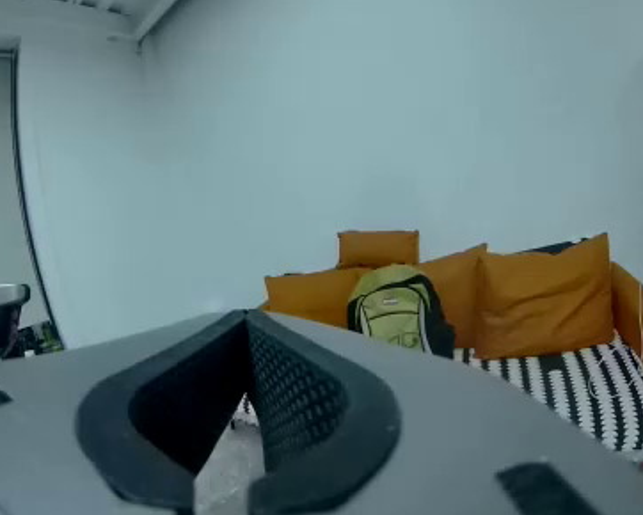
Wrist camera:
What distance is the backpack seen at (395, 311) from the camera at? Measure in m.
0.898
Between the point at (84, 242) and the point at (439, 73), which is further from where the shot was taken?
point at (84, 242)
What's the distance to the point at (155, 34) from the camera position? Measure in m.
1.399
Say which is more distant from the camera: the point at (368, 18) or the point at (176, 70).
point at (176, 70)
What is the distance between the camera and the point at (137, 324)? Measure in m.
1.653
